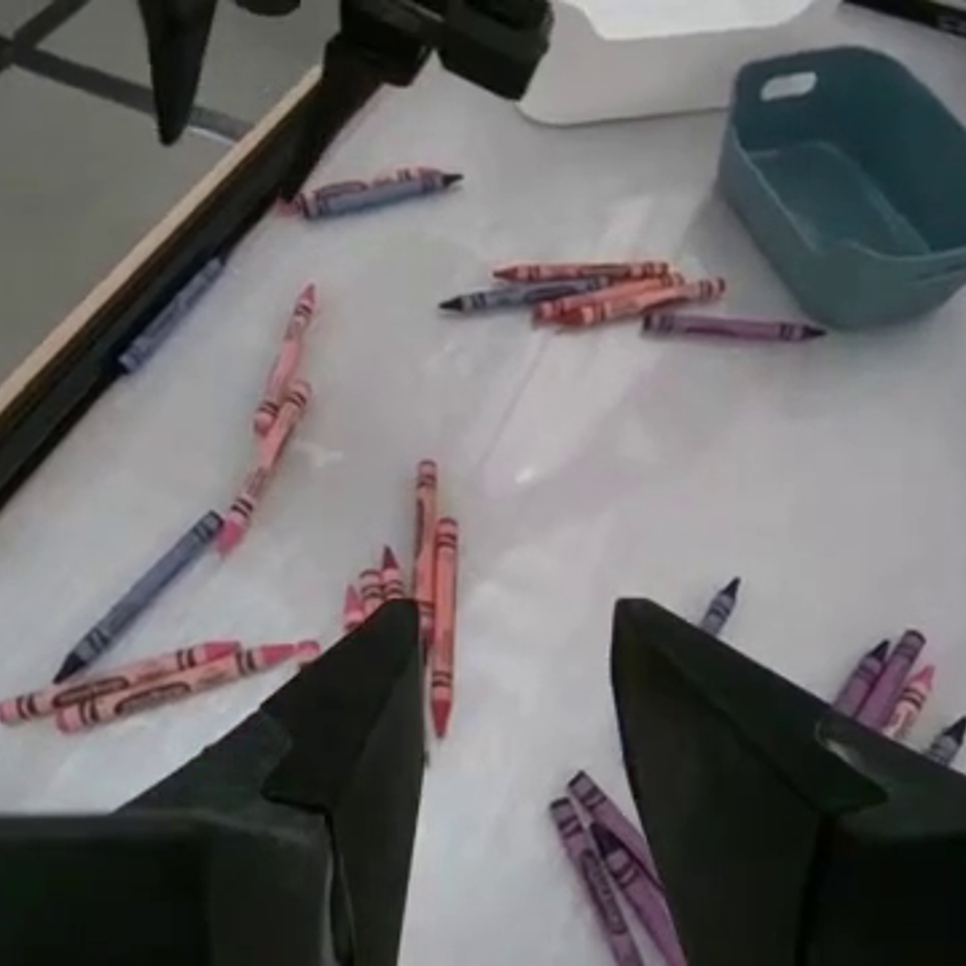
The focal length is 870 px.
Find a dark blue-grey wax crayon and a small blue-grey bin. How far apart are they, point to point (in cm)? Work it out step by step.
Dark blue-grey wax crayon: pixel (199, 535), depth ~ 36.6 cm
Small blue-grey bin: pixel (873, 197), depth ~ 49.8 cm
Offset across the image ~ 39.8 cm
Depth offset = 49.8 - 36.6 = 13.2 cm
Total distance = sqrt(offset across the image**2 + depth offset**2) = sqrt(39.8**2 + 13.2**2) = 41.9 cm
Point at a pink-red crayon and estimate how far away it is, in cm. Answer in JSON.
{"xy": [33, 707], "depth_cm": 32.6}
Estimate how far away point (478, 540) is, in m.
0.38
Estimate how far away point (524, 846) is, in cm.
30.9
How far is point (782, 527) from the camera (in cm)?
38.7
